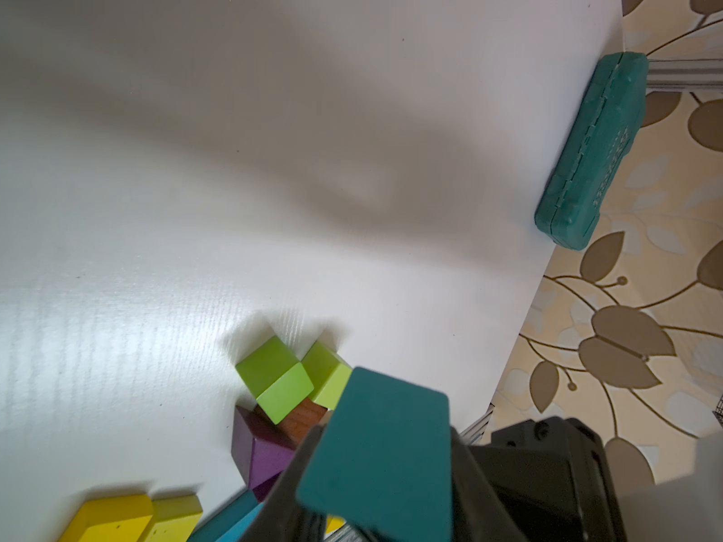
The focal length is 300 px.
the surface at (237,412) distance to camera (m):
0.201
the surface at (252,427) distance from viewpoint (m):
0.192
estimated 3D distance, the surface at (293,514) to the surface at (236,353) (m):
0.137
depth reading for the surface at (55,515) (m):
0.155
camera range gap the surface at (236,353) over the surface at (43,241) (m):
0.070
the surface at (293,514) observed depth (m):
0.064
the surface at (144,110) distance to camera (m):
0.121
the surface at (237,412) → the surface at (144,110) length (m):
0.163
